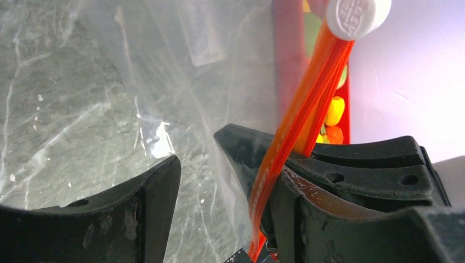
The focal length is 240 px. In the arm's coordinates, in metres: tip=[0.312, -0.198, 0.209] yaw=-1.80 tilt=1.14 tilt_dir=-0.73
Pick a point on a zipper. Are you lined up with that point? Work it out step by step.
Zipper: pixel (296, 120)
Going straight down, the gripper lands at: (107, 150)
Offset right in the image ≈ -0.007 m (measured parallel to the ground, though from here the point appears right of the landing spot)
Offset up in the image ≈ 0.021 m
Image right, in the arm's axes = (cos(yaw), sin(yaw)) = (cos(-1.80), sin(-1.80)) = (-0.227, -0.974)
Image up, in the arm's axes = (-sin(yaw), cos(yaw)) = (0.974, -0.227)
Move = offset right * image right + offset up * image up = -0.007 * (-0.227, -0.974) + 0.021 * (0.974, -0.227) = (0.022, 0.002) m
Goal = tip + move = (0.312, -0.198) + (0.022, 0.002) = (0.334, -0.196) m
Distance to move = sqrt(0.022^2 + 0.002^2) = 0.022 m
Lined up (within 0.02 m)? 0.022 >= 0.02, so no
